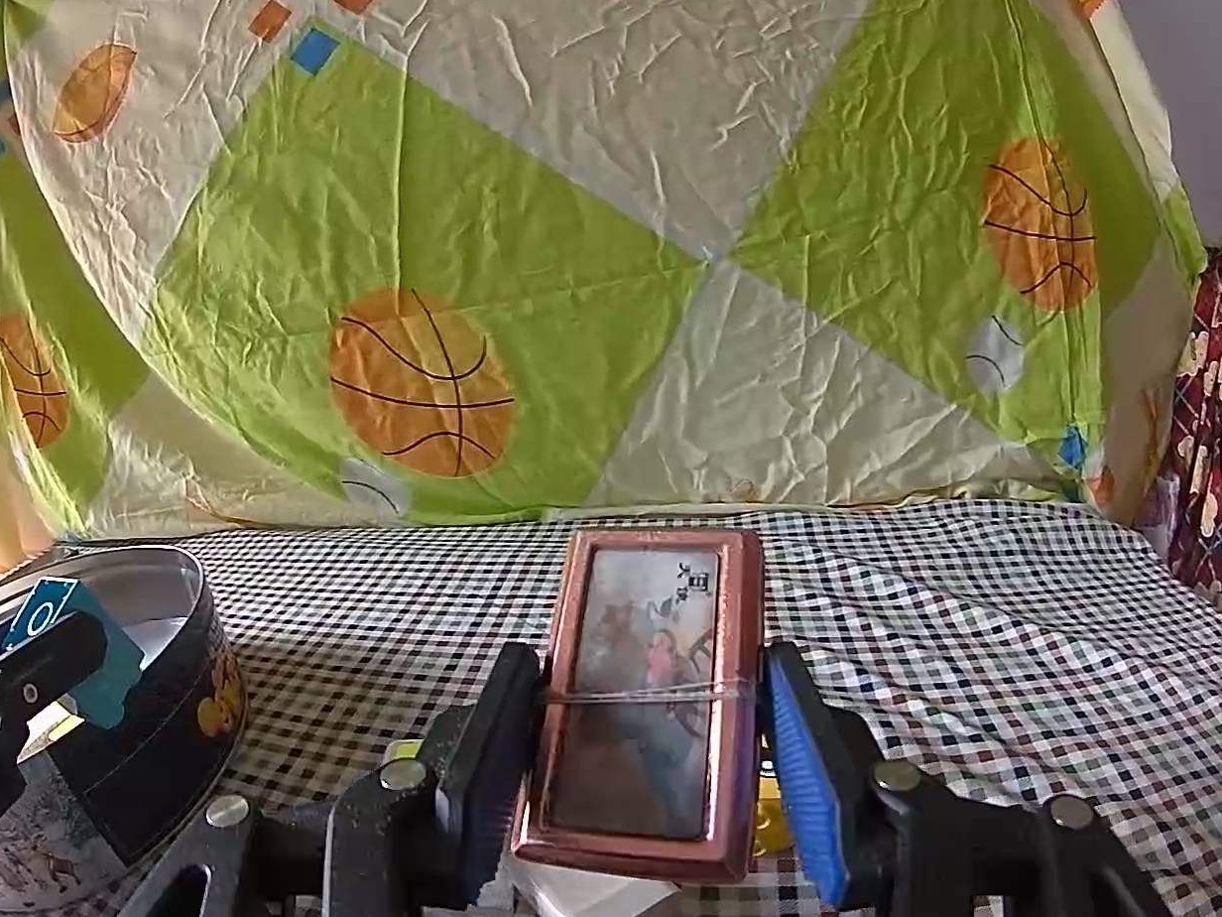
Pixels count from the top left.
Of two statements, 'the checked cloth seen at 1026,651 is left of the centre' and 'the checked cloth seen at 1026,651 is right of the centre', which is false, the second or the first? The first.
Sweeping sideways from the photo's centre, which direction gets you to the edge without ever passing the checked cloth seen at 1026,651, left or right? Left.
